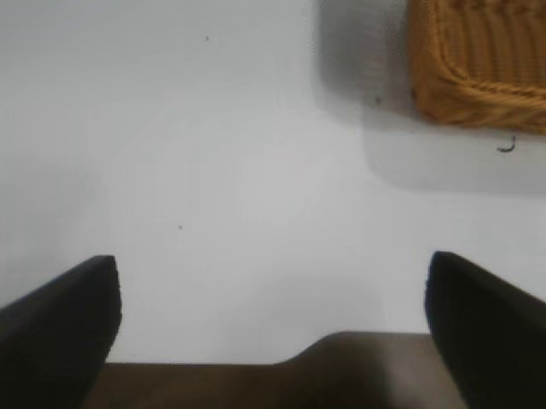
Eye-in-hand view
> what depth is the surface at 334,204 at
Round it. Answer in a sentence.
The surface at 334,204 has a depth from the camera of 15 in.
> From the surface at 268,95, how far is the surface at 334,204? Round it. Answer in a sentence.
The straight-line distance between the surface at 268,95 and the surface at 334,204 is 6 in.
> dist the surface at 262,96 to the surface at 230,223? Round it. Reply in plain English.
Straight-line distance, the surface at 262,96 to the surface at 230,223: 6 in.
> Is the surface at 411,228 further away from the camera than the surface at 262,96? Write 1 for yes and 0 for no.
0
